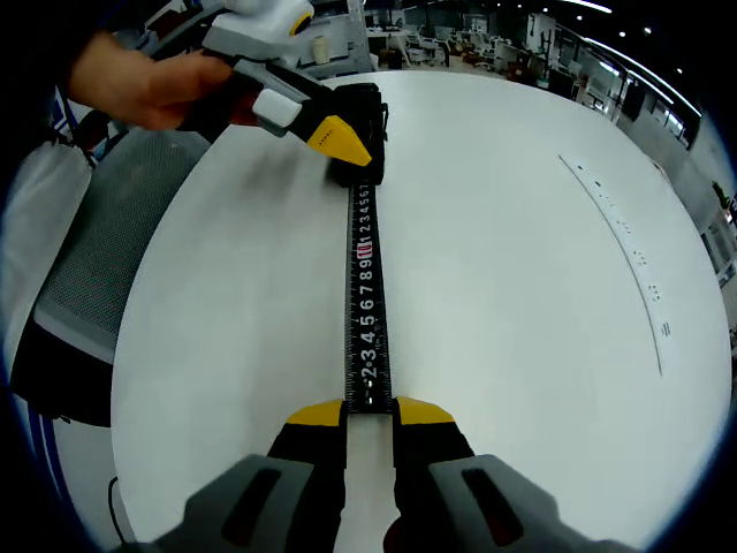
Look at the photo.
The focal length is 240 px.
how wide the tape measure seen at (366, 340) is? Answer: Looks like 2.1 centimeters.
